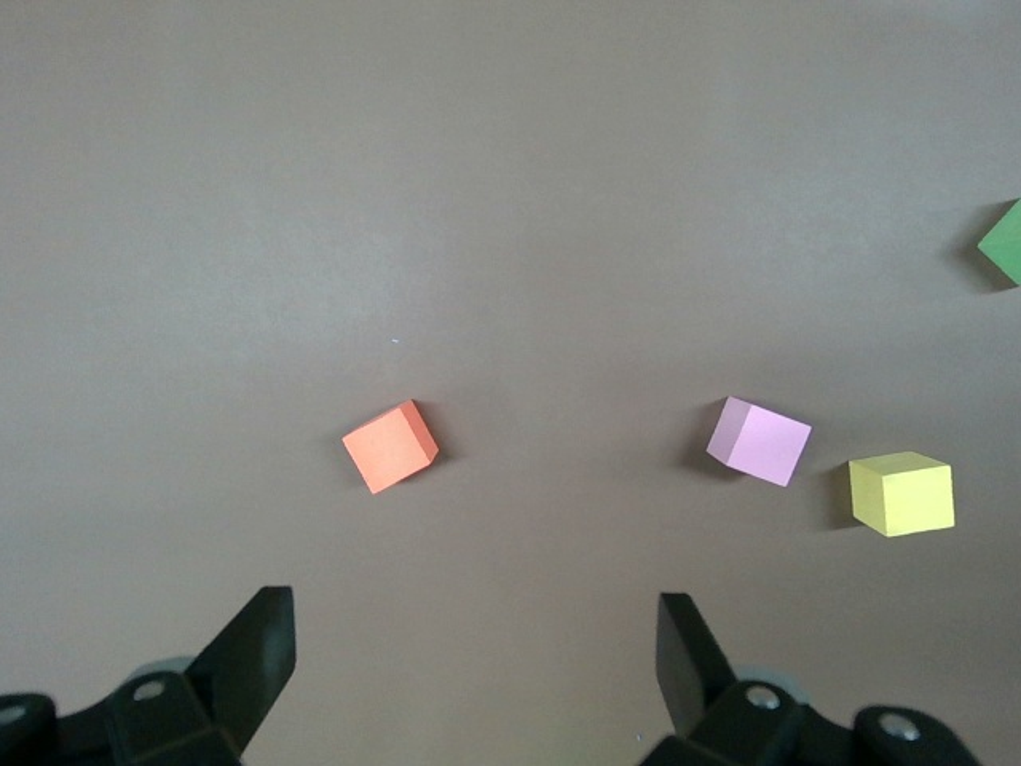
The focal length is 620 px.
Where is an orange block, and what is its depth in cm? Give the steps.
Location: (390, 446)
Edges: (375, 416), (407, 477)
Apparent size = sqrt((407 - 375)^2 + (477 - 416)^2) = 69 px
True size: about 6.3 cm
Depth = focal length * true size / apparent size = 620 * 6.3 / 69 = 56.6 cm
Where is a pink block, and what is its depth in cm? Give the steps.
Location: (760, 439)
Edges: (715, 425), (798, 458)
Apparent size = sqrt((798 - 715)^2 + (458 - 425)^2) = 89 px
True size: about 8.1 cm
Depth = focal length * true size / apparent size = 620 * 8.1 / 89 = 56.4 cm
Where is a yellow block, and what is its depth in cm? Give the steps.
Location: (900, 495)
Edges: (896, 454), (906, 533)
Apparent size = sqrt((906 - 896)^2 + (533 - 454)^2) = 80 px
True size: about 7.9 cm
Depth = focal length * true size / apparent size = 620 * 7.9 / 80 = 61.2 cm
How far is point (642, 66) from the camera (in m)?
0.582
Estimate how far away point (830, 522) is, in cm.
63.5
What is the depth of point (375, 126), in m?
0.590
